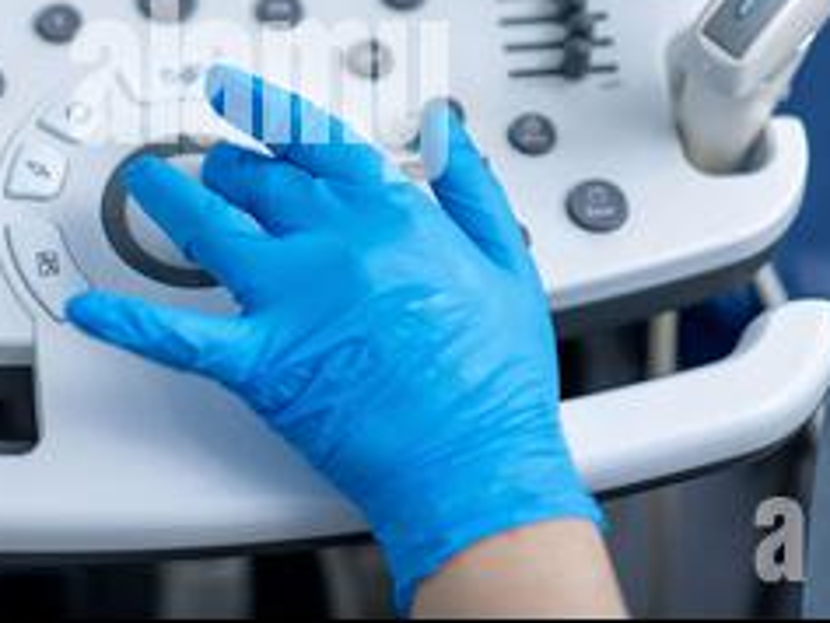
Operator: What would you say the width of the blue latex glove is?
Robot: 0.11 meters
